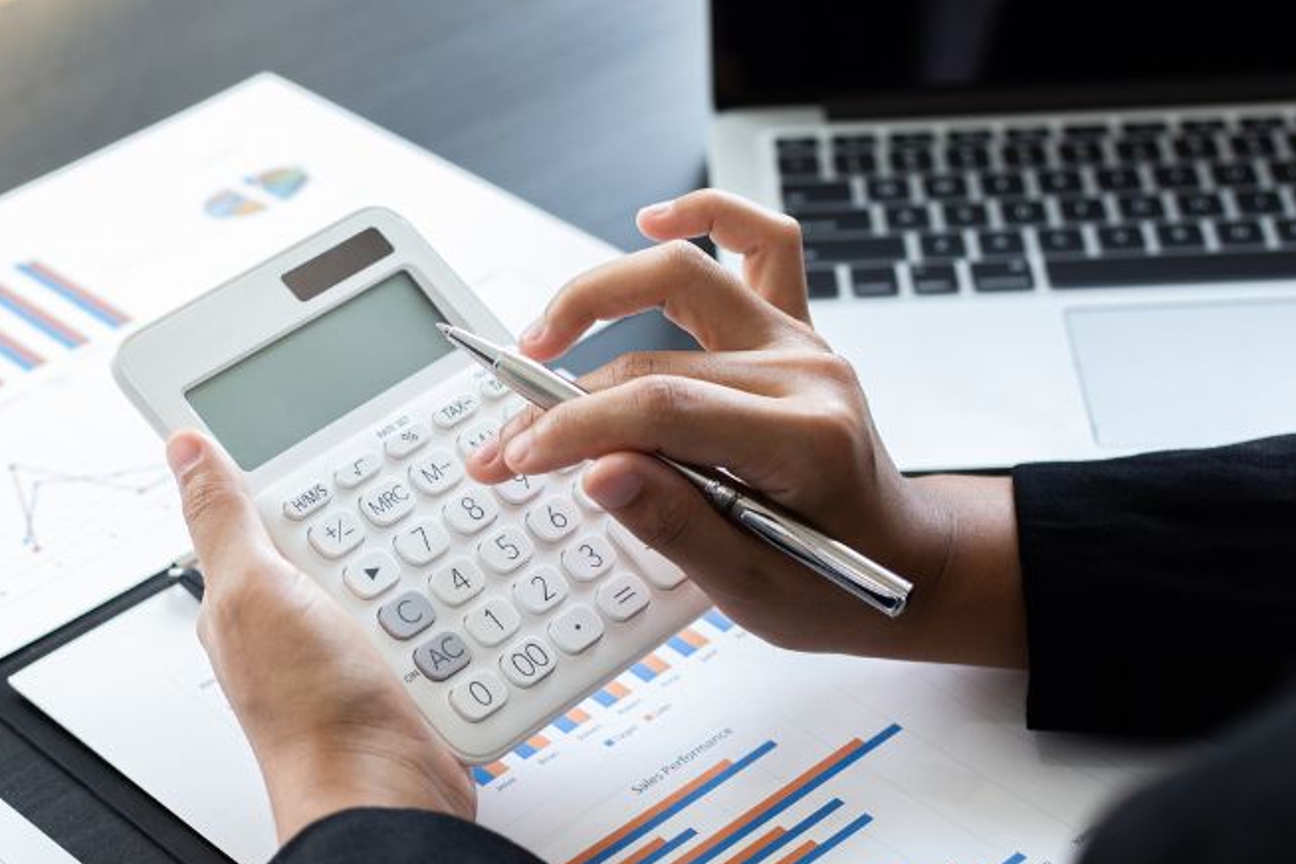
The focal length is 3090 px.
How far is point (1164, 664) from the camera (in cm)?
82.1
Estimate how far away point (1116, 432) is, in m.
0.926
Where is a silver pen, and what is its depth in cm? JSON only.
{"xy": [710, 486], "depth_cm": 79.2}
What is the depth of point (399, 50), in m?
1.143
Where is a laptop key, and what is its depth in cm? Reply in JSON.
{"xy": [853, 250], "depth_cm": 99.2}
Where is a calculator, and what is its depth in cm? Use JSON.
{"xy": [405, 482], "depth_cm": 83.2}
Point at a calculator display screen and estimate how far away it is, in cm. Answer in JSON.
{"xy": [320, 371], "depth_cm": 85.2}
